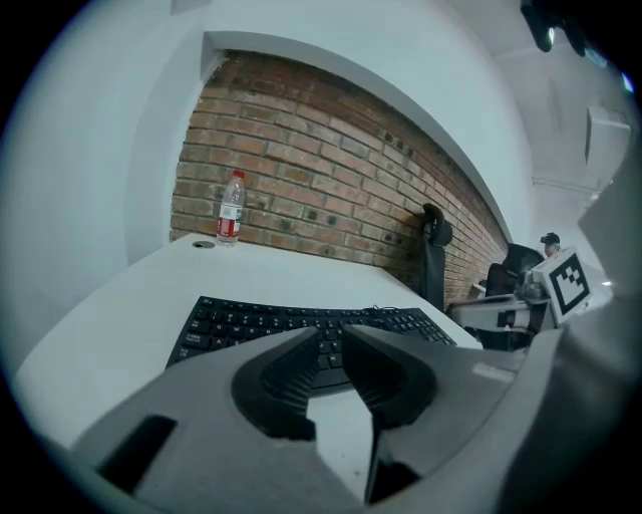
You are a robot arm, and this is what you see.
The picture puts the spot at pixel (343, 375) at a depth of 13.9 cm.
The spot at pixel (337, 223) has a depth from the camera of 57.1 cm.
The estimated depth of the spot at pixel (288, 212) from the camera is 50.6 cm.
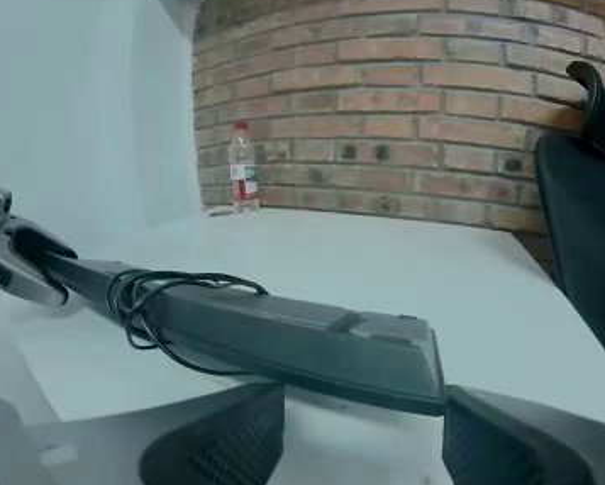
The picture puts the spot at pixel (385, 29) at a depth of 46.0 cm.
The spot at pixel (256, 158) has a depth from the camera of 70.3 cm.
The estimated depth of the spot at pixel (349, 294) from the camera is 26.6 cm.
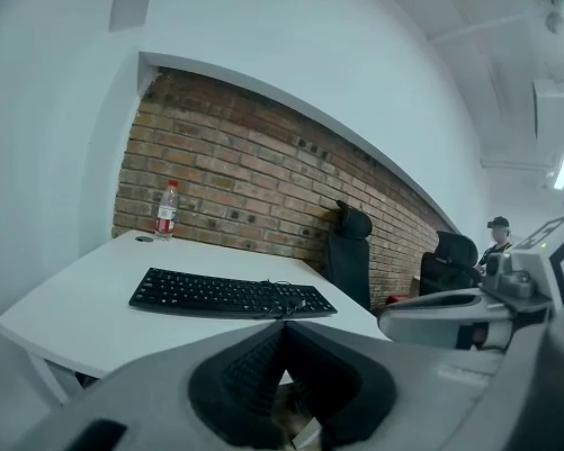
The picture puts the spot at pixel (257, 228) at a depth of 76.2 cm.
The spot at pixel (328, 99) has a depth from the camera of 63.0 cm.
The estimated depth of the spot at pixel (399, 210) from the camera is 114.5 cm.
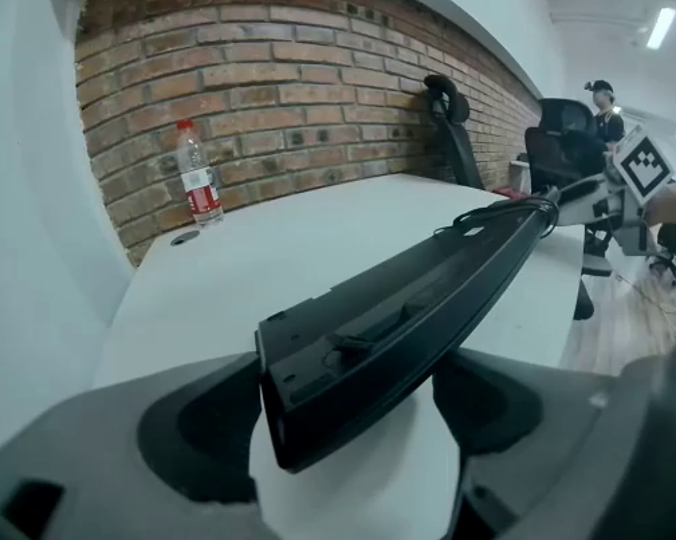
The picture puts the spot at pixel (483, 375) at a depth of 7.5 cm.
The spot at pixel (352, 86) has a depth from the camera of 45.8 cm.
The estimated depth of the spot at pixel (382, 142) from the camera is 59.9 cm.
